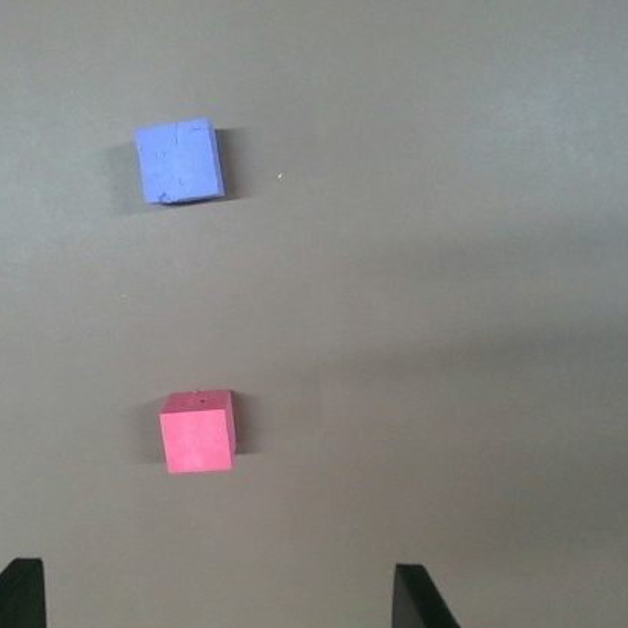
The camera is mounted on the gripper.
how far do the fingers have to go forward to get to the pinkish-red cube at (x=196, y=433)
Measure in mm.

about 375 mm

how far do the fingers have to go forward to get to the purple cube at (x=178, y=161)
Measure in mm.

about 333 mm

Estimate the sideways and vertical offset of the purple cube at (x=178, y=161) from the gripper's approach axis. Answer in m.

0.054 m left / 0.205 m up

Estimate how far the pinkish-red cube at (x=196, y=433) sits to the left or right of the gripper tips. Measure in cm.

4.6 cm left

